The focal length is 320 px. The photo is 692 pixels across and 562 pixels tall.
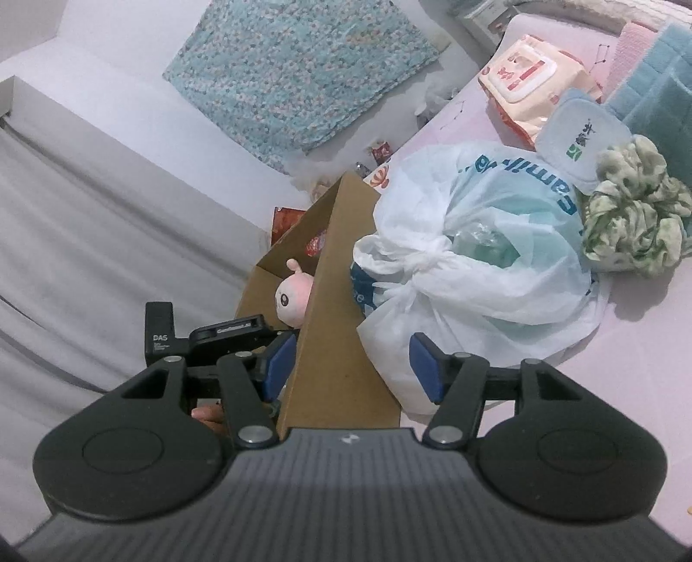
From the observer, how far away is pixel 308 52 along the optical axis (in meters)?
1.461

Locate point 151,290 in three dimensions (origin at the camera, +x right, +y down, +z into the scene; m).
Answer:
(-0.967, 0.133, 1.358)

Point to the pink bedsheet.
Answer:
(626, 389)

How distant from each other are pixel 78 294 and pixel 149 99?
1193mm

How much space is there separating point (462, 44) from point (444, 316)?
1.780 meters

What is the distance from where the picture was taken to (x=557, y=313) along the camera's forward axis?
0.499ft

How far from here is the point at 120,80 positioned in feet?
4.434

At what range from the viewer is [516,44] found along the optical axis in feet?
0.992

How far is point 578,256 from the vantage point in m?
0.153

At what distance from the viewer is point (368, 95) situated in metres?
1.620

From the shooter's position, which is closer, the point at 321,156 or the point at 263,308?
the point at 263,308

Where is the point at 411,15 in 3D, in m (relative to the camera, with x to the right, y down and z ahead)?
(0.323, -1.292, 1.292)

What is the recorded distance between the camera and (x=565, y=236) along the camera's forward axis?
0.526 ft

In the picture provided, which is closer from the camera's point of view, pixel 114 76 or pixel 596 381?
pixel 596 381

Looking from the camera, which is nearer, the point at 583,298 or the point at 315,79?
the point at 583,298

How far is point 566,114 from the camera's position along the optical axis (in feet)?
0.532

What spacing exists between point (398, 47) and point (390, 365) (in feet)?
5.647

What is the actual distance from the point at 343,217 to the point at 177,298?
4.555ft
